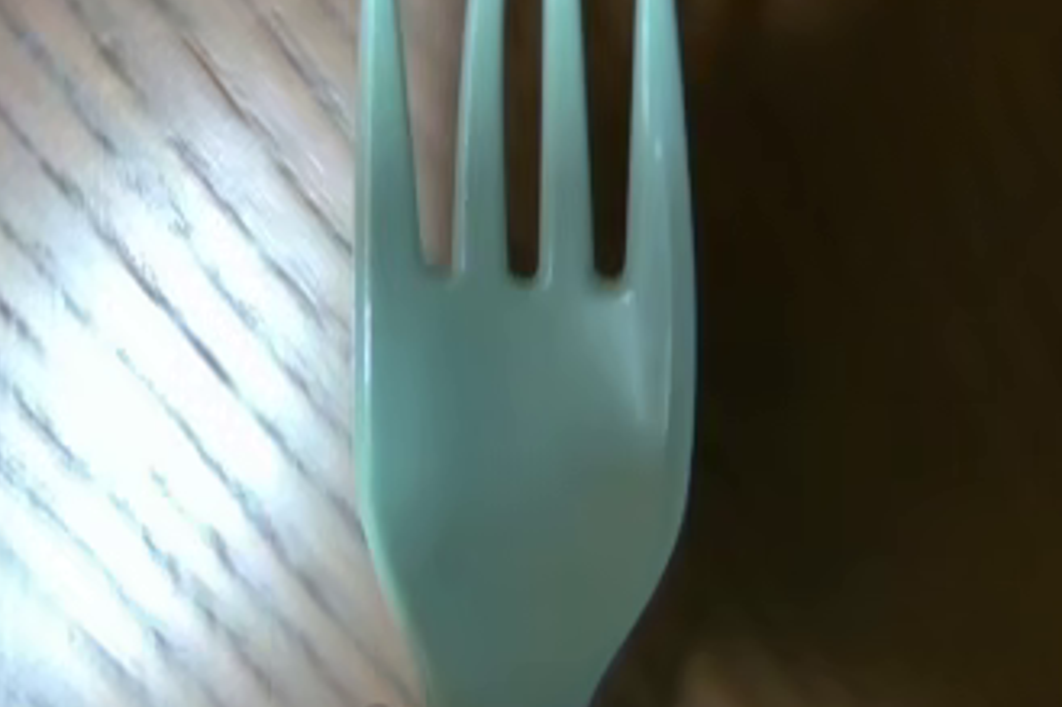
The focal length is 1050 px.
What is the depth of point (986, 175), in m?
0.088
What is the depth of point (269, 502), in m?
0.106
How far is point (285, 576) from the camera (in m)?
0.109
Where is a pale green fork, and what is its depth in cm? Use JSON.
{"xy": [524, 372], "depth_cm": 7.9}
